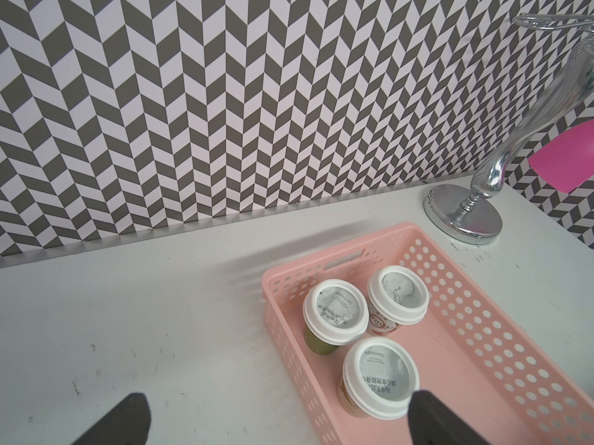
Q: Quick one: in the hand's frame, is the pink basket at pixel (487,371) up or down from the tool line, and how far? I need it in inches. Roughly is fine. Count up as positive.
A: -8
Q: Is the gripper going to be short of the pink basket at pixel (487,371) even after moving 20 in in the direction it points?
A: no
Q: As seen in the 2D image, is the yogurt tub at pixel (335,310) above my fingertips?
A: yes
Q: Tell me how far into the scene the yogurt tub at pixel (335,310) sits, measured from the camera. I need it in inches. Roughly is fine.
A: 12
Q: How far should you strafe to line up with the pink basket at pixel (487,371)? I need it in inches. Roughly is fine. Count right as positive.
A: +11
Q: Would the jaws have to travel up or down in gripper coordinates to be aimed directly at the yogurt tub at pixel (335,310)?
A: down
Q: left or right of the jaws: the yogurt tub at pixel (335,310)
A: right
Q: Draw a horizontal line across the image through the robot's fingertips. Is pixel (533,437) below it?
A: yes
